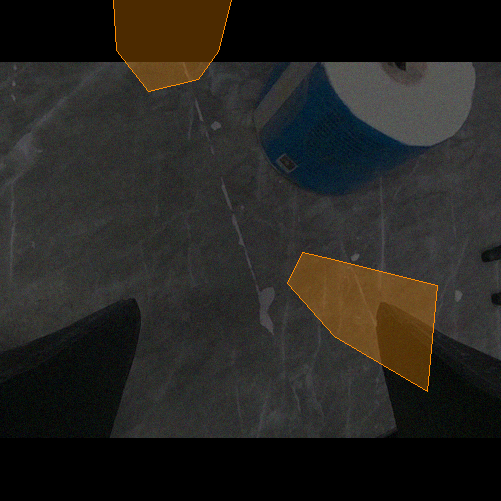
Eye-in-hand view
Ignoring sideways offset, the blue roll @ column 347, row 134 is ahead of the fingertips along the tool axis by 12 cm.
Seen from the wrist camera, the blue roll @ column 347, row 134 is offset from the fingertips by 5 cm right.
